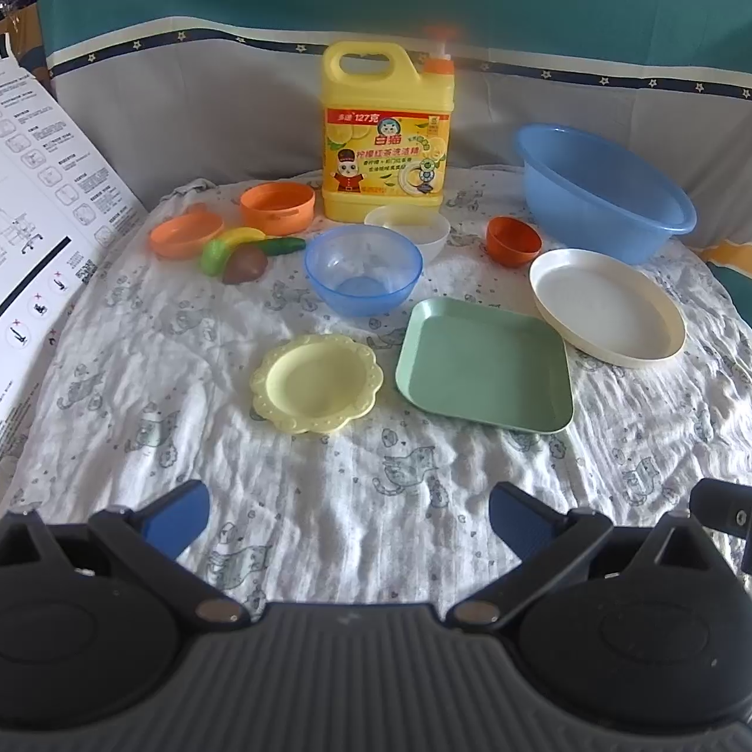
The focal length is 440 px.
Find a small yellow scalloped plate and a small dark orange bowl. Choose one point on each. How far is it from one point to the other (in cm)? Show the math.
Small yellow scalloped plate: at (316, 383), depth ≈ 33.3 cm
Small dark orange bowl: at (513, 241), depth ≈ 46.3 cm
Offset in the image plane ≈ 27.0 cm
Depth offset = 46.3 - 33.3 = 13.0 cm
Total distance = sqrt(offset in the image plane^2 + depth offset^2) = sqrt(27.0^2 + 13.0^2) = 30.0 cm
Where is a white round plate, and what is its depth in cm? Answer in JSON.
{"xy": [607, 306], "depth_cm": 41.3}
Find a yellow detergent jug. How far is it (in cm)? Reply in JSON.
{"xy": [384, 126], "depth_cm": 42.7}
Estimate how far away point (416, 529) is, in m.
0.26
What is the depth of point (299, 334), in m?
0.38
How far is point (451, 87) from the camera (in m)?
0.40
